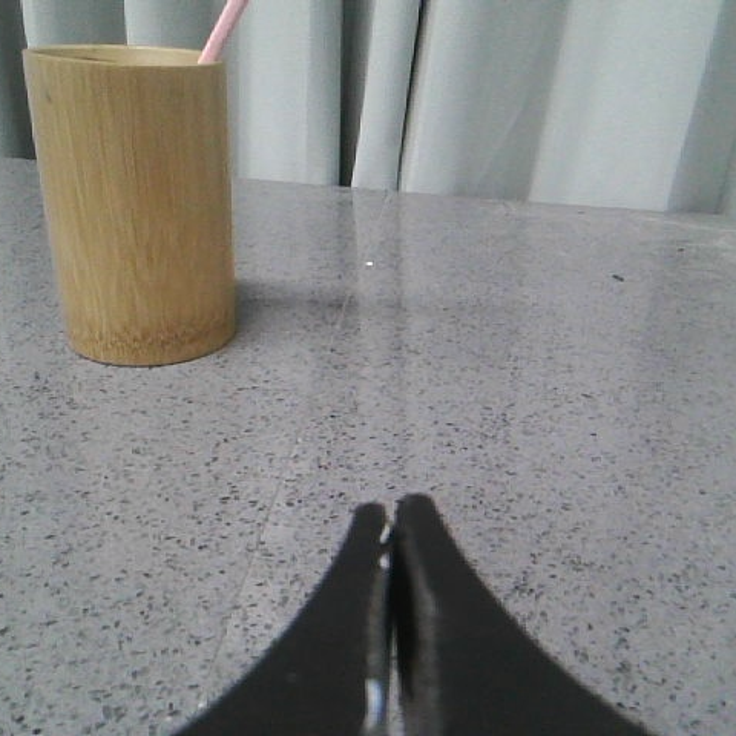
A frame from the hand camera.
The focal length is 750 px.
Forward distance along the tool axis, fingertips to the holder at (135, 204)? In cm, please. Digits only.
20.8

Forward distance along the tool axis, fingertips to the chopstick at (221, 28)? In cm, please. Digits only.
24.1

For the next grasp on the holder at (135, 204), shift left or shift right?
left

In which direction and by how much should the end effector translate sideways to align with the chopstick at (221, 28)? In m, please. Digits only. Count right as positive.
-0.074

